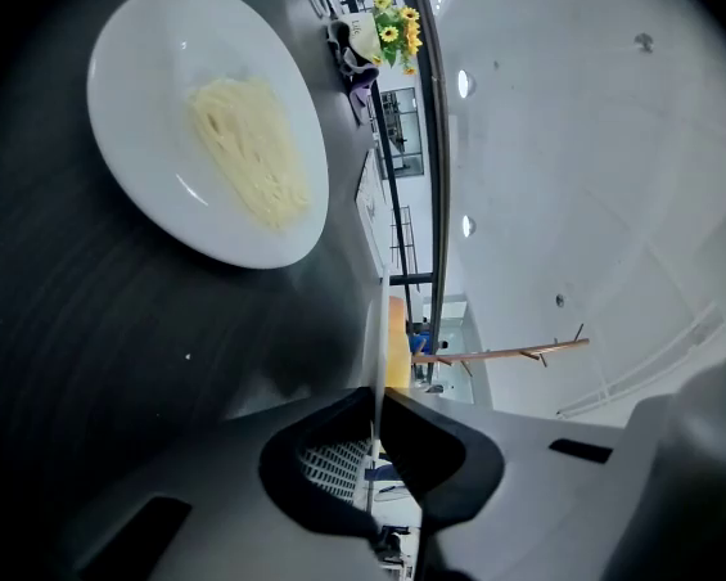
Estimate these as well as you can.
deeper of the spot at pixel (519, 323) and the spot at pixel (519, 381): The spot at pixel (519, 323).
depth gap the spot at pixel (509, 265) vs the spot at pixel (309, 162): 12.6 ft.
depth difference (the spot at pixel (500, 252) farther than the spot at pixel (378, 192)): 12.4 ft.
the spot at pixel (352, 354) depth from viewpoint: 0.8 ft.
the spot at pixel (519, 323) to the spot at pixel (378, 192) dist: 14.9 ft.
